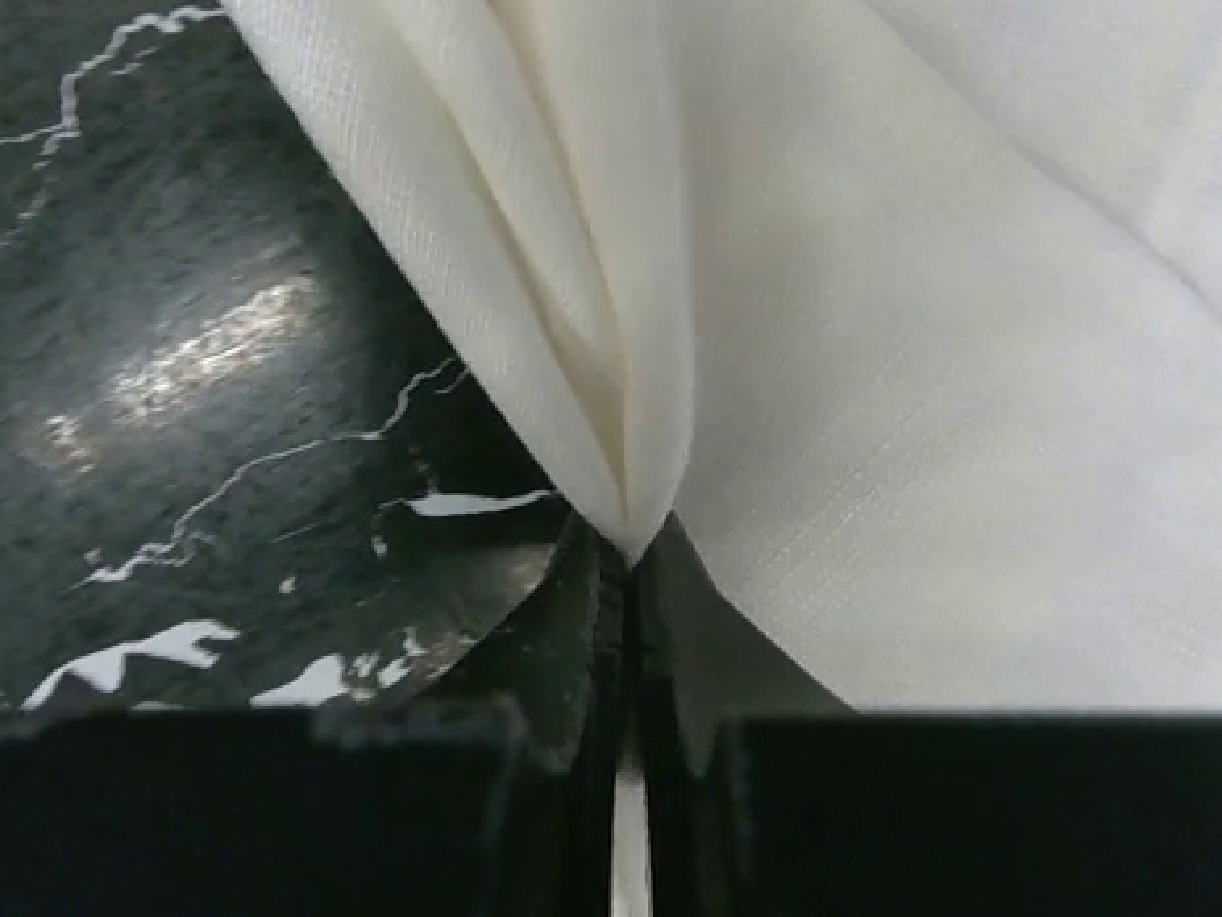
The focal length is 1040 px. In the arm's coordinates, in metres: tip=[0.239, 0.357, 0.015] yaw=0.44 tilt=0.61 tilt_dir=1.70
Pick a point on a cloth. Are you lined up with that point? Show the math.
Cloth: pixel (923, 167)
Where the gripper would land if it went straight down: (625, 516)
Gap right in the picture: about 0.041 m
Gap up in the picture: about 0.049 m
Picture right, in the arm's axes = (cos(yaw), sin(yaw)) = (cos(0.44), sin(0.44)) = (0.905, 0.426)
Picture up, in the arm's axes = (-sin(yaw), cos(yaw)) = (-0.426, 0.905)
Move = gap right * picture right + gap up * picture up = 0.041 * (0.905, 0.426) + 0.049 * (-0.426, 0.905) = (0.016, 0.062) m
Target = tip + move = (0.239, 0.357) + (0.016, 0.062) = (0.255, 0.419) m
Length of the move = sqrt(0.016^2 + 0.062^2) = 0.064 m
Lined up (within 0.02 m)? 0.064 >= 0.02, so no
